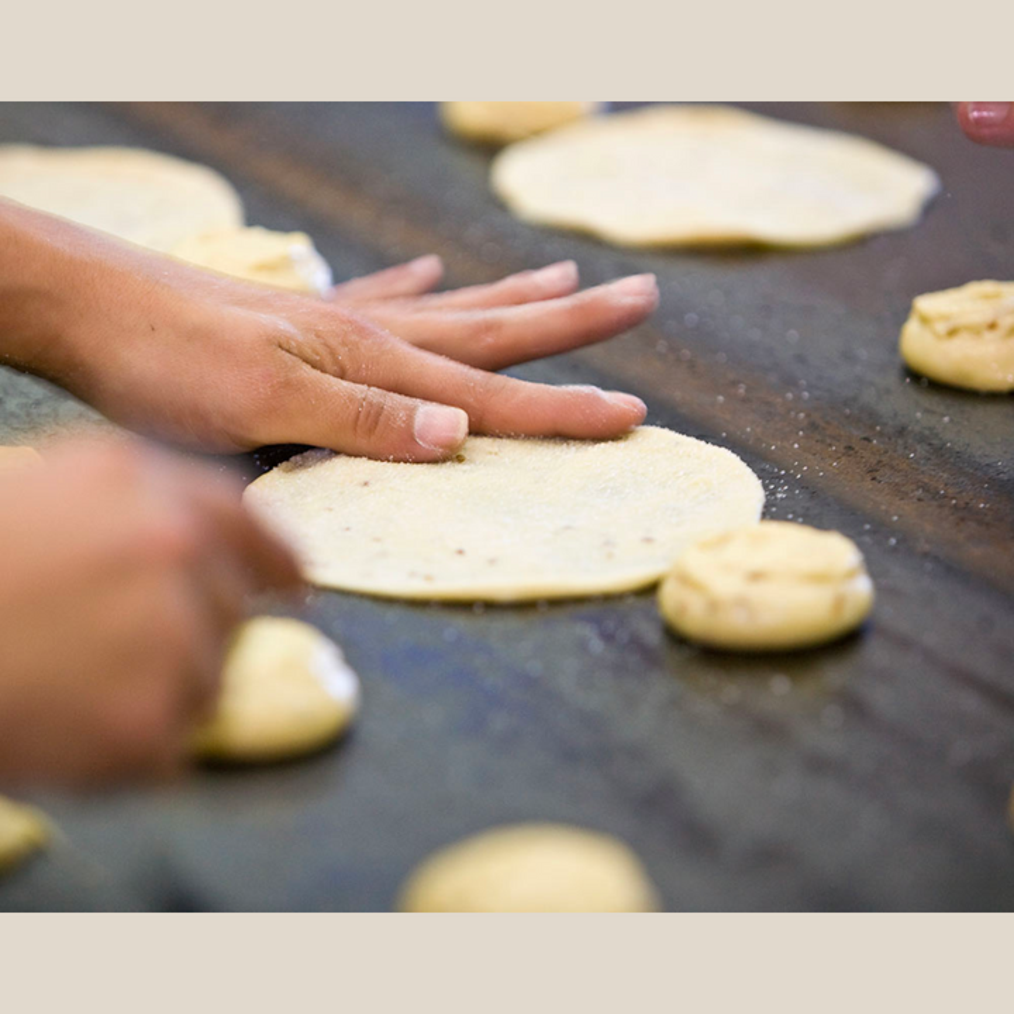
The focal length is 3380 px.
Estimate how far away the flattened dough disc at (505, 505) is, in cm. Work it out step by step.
Edges: (273, 521), (765, 495)
Actual span ≈ 14.0 cm
Span in the image = sqrt((765 - 273)^2 + (521 - 495)^2) = 493 px
Depth = focal length * actual span / span in the image = 3380 * 14.0 / 493 = 96.0 cm
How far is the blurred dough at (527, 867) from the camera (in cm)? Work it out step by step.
Edges: (399, 895), (657, 895)
Actual span ≈ 6.4 cm
Span in the image = 657 - 399 = 258 px
Depth = focal length * actual span / span in the image = 3380 * 6.4 / 258 = 83.8 cm
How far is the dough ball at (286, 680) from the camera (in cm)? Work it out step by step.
Edges: (214, 699), (359, 699)
Actual span ≈ 3.8 cm
Span in the image = 359 - 214 = 145 px
Depth = focal length * actual span / span in the image = 3380 * 3.8 / 145 = 88.6 cm
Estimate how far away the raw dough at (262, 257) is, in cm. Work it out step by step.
Edges: (170, 250), (333, 283)
Actual span ≈ 5.4 cm
Span in the image = sqrt((333 - 170)^2 + (283 - 250)^2) = 166 px
Depth = focal length * actual span / span in the image = 3380 * 5.4 / 166 = 110.0 cm
